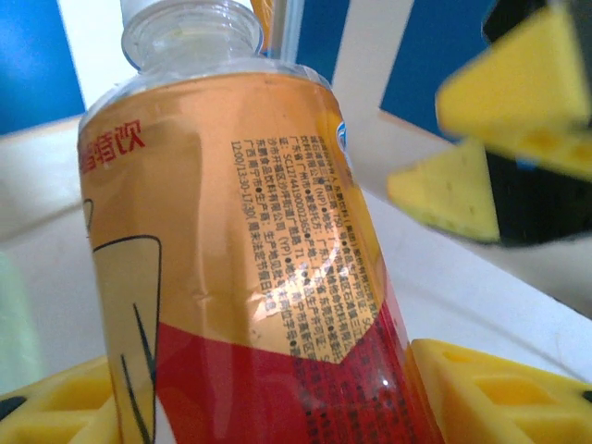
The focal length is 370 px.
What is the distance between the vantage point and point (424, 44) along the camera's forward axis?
0.584 metres

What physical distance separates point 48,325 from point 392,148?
0.609m

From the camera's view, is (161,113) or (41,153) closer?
(161,113)

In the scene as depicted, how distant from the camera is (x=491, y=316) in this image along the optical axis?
0.518 m

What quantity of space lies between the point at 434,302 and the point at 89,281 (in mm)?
470

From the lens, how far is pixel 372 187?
773mm

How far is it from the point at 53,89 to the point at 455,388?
0.563 metres

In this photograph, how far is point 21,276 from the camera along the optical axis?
1.492ft

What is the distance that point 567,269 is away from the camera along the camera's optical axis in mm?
596

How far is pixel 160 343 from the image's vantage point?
0.178 feet

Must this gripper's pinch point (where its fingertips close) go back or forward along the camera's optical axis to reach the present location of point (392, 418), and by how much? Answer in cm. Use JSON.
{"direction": "back", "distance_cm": 3.9}

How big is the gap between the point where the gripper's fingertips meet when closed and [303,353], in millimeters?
43

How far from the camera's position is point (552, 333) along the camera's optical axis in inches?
20.21

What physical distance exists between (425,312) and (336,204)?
49.4cm

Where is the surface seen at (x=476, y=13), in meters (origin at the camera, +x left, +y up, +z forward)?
(-0.261, 0.301, 0.521)

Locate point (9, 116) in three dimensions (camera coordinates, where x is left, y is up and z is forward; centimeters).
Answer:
(35.3, 13.0, 44.2)

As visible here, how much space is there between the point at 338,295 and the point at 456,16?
2.036ft

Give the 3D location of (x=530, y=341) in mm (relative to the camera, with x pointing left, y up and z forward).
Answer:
(-323, -166, 497)

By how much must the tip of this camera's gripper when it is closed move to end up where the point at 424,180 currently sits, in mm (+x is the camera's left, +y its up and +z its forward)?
(-67, 57, 103)

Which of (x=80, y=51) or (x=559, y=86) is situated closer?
(x=559, y=86)

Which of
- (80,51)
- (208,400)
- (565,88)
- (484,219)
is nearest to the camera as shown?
(208,400)

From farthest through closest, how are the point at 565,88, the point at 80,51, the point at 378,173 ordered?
the point at 378,173 > the point at 80,51 > the point at 565,88

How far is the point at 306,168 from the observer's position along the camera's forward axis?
0.062 metres

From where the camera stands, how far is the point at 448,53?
1.860 ft

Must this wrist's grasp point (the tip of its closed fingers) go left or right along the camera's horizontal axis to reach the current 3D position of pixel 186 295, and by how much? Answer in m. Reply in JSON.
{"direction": "left", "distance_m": 0.018}

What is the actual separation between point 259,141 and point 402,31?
63.9 centimetres

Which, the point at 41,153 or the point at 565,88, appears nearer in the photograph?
the point at 565,88
